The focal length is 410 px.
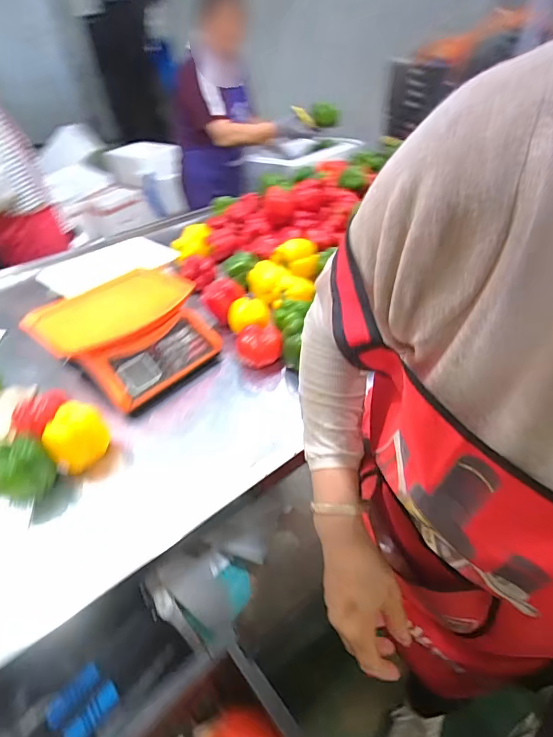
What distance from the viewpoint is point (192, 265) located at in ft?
3.437

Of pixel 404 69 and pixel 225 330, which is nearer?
pixel 225 330

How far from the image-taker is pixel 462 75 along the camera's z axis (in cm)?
146.9

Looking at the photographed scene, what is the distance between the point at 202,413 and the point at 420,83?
5.061ft

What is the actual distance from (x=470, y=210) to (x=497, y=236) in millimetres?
17

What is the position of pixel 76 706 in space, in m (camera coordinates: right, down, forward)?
(-0.288, 0.488, 0.598)

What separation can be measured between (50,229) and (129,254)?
48.9cm

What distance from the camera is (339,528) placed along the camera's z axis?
1.242ft

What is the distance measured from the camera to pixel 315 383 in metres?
0.407

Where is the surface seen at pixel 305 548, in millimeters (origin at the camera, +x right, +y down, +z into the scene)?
(72, 451, 1038)

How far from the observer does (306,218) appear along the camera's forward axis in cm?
117.9

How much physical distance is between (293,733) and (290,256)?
34.52 inches

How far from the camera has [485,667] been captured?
0.487m

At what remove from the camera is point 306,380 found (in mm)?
417

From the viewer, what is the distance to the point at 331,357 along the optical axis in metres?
0.398

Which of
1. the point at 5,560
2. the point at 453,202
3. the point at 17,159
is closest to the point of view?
the point at 453,202

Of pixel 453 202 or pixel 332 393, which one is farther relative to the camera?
pixel 332 393

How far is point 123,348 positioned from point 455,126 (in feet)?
2.216

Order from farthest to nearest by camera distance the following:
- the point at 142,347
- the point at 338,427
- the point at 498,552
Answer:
the point at 142,347 → the point at 338,427 → the point at 498,552

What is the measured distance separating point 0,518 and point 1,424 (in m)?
0.180

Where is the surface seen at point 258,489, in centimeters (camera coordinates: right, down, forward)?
(-2.7, 18.1, 62.1)

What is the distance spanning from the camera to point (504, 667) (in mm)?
471

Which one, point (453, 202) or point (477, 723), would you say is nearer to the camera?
point (453, 202)
